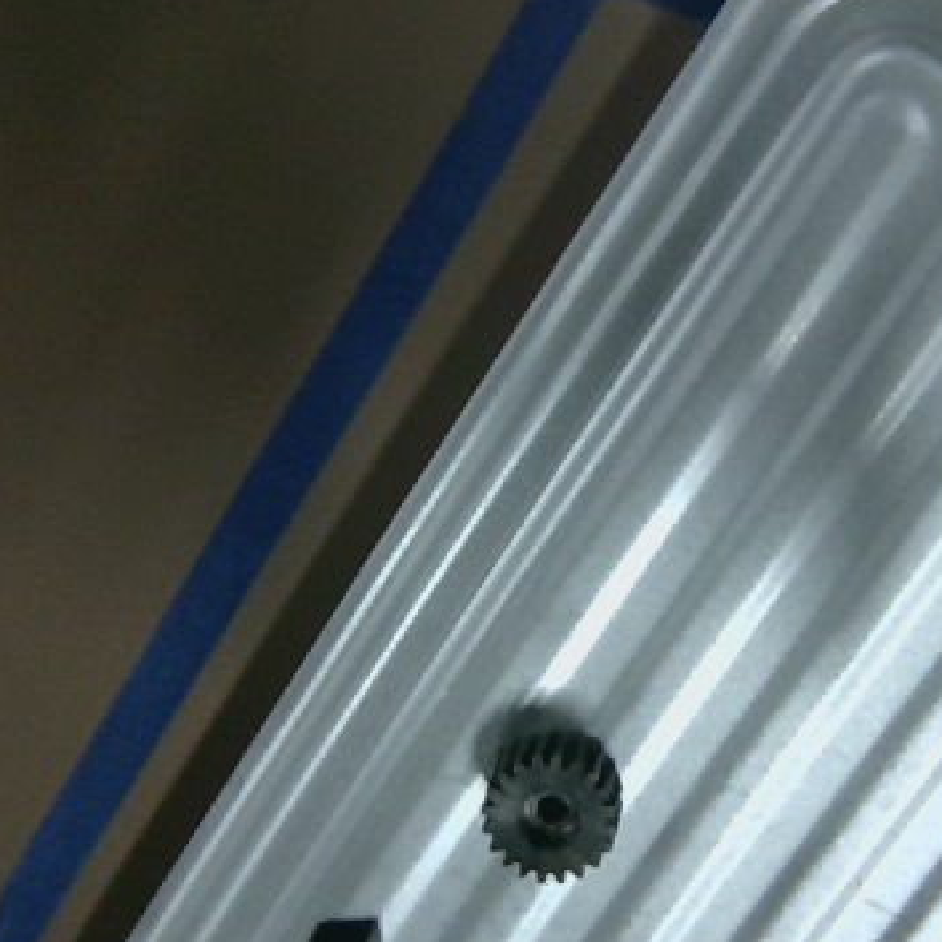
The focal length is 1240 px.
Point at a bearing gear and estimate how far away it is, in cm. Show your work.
Location: (552, 807)
Opposite edges: (552, 733), (552, 874)
Apparent size = 874 - 733 = 141 px
Physical size ≈ 2.2 cm
Distance from the camera = focal length * physical size / apparent size = 1240 * 2.2 / 141 = 19.3 cm
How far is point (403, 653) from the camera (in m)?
0.201
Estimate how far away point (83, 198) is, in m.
0.194
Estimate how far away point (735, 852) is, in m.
0.203
